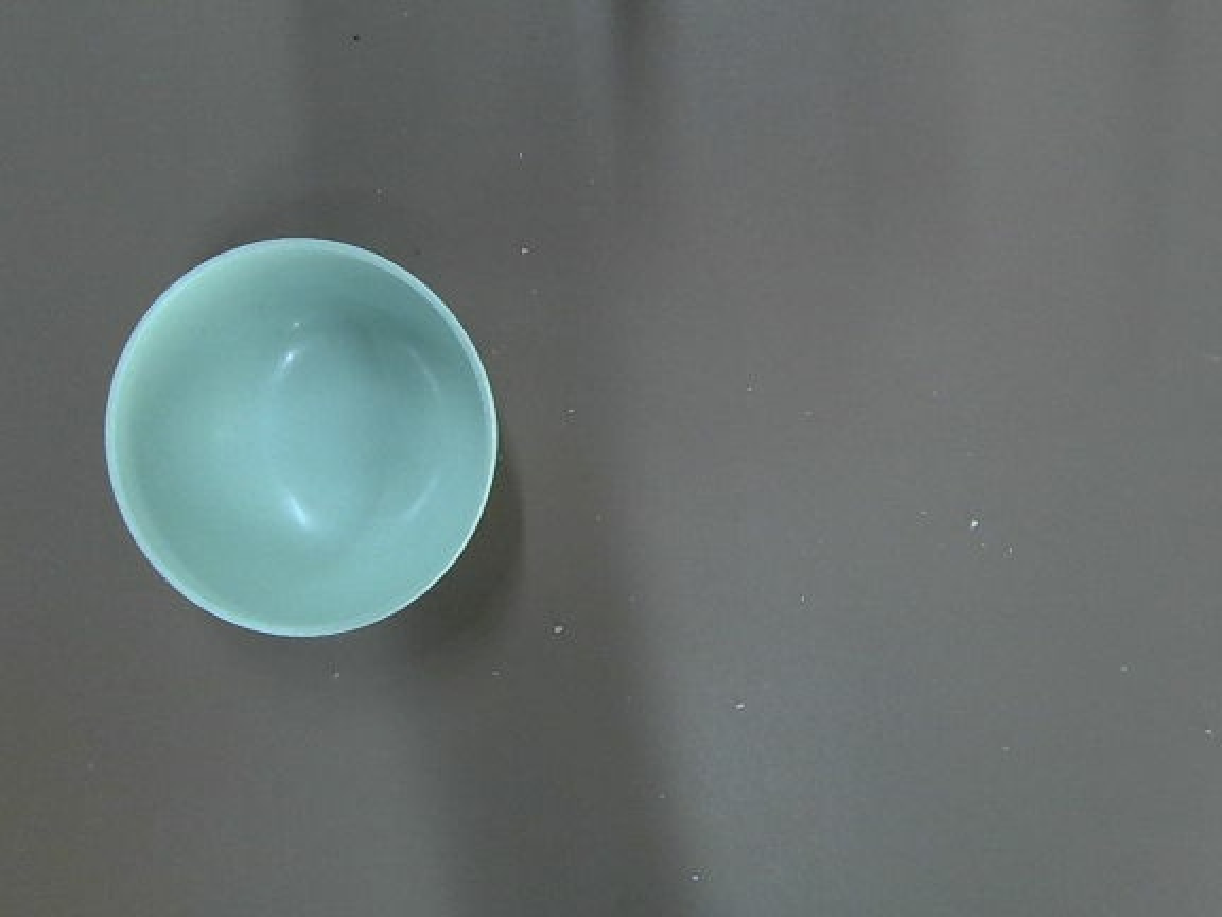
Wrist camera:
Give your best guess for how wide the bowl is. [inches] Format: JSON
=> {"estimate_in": 5.3}
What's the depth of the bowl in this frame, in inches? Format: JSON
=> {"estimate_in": 15.0}
